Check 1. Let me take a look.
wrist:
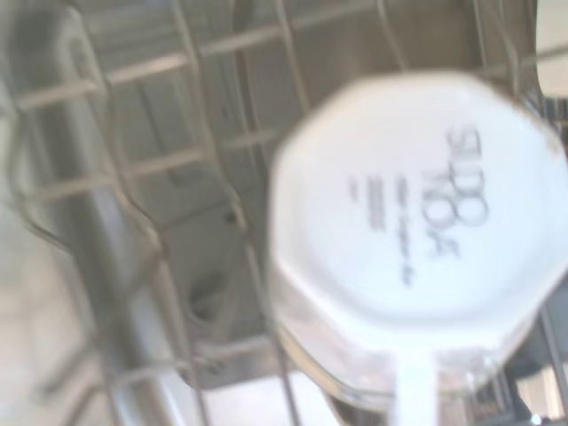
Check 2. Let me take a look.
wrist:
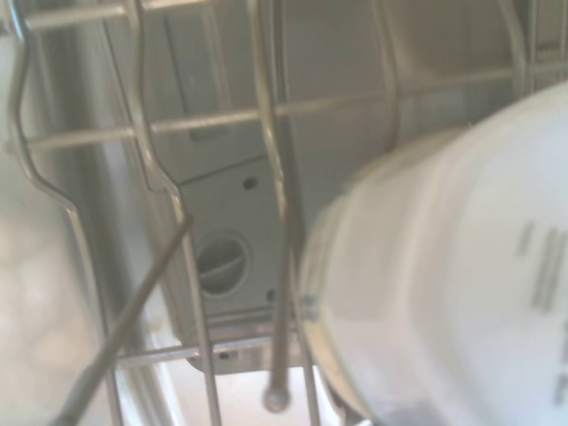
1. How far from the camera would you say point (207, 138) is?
Point (207, 138) appears at a camera distance of 27 centimetres.
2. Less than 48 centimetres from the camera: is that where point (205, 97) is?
yep
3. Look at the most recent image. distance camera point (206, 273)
Seen from the camera, point (206, 273) lies at a depth of 28 centimetres.
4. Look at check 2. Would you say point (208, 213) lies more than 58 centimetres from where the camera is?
nope
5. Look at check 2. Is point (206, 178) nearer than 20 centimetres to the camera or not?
nope
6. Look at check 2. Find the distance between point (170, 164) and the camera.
Measured from the camera, point (170, 164) is 26 centimetres away.
